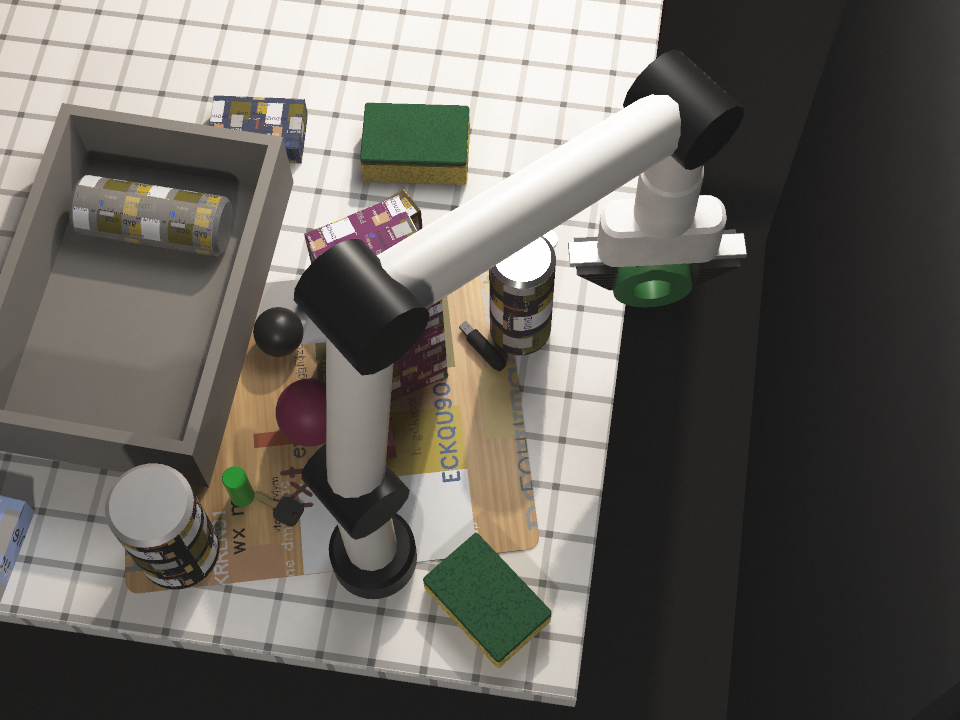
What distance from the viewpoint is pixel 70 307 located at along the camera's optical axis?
51.43 inches

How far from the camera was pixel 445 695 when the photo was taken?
2.031 meters

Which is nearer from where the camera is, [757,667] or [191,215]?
[191,215]

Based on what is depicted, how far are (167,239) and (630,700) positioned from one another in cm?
104.2

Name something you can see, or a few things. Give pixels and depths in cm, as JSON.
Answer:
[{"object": "plug", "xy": [483, 347], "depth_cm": 127.4}]

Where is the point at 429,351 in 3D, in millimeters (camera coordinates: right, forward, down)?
(-41, 1215, -7)

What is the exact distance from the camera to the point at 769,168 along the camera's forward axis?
2371mm

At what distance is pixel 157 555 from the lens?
3.654 feet

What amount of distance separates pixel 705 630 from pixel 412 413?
0.941 m

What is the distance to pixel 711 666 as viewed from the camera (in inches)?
80.44

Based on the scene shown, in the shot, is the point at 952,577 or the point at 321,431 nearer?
the point at 952,577

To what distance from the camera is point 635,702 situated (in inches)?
79.68

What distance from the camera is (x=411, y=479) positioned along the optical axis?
1.239 m

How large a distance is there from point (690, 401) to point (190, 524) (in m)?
1.219

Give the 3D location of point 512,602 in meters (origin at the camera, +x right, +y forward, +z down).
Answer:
(0.026, 1.169, 0.191)

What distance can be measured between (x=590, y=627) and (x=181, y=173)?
987 mm

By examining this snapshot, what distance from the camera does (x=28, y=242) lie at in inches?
49.62

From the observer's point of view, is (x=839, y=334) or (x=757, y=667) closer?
(x=839, y=334)
